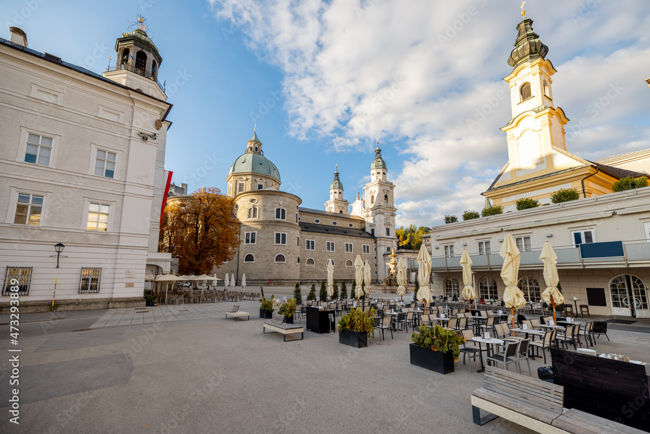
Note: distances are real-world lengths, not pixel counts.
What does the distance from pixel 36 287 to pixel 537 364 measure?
20413 millimetres

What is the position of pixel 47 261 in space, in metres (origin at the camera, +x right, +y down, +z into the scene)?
(-13.81, 2.20, 14.51)

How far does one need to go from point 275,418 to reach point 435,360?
3.79m

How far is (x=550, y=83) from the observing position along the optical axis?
27.3 meters

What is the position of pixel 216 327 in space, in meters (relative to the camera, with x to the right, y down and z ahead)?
(-4.26, 4.32, 11.39)

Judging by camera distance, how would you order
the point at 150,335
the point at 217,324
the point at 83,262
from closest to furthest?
the point at 150,335
the point at 217,324
the point at 83,262

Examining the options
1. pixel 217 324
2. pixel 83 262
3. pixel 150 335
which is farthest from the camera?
pixel 83 262

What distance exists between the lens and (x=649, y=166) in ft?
90.2

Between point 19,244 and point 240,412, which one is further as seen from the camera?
point 19,244

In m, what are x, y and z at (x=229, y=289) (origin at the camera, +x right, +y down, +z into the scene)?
(-11.44, 8.67, 35.00)

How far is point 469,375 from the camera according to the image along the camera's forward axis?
6270mm

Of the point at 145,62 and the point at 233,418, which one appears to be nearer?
the point at 233,418

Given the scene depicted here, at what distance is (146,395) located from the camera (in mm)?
5043

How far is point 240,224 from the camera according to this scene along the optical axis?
4228cm

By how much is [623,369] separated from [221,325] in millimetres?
11805

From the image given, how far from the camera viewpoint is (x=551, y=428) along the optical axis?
3.34 metres

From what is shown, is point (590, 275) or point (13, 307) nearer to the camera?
point (13, 307)

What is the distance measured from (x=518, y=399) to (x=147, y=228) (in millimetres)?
19077

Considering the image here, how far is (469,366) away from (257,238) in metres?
36.9

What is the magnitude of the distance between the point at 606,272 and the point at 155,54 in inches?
1313

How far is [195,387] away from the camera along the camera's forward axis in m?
5.40

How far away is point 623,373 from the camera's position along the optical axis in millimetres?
3668

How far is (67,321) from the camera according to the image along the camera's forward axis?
471 inches
